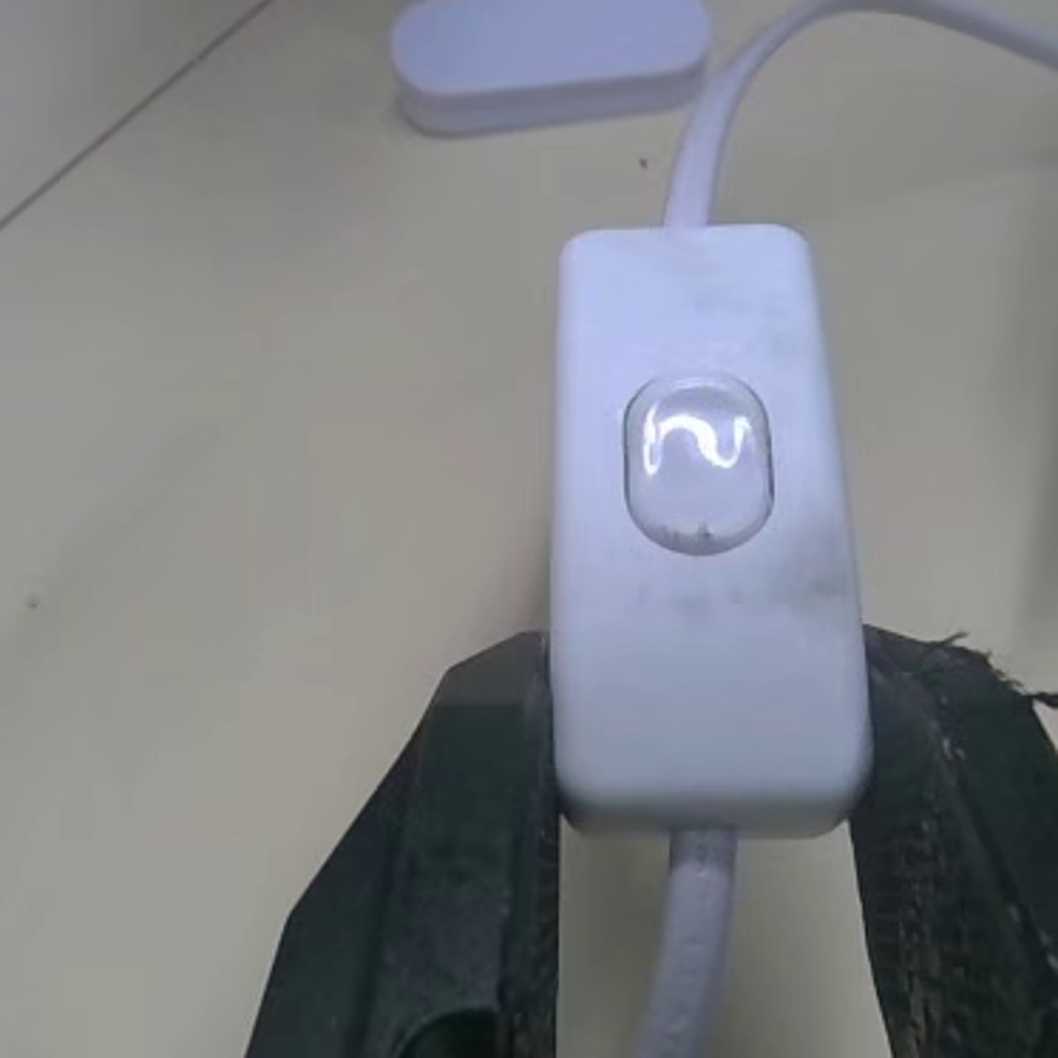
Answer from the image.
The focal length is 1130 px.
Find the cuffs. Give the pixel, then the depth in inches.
no cuffs in this image
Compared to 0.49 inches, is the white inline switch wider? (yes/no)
yes
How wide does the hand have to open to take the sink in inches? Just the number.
no sink in this image
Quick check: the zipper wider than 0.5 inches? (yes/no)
not in frame
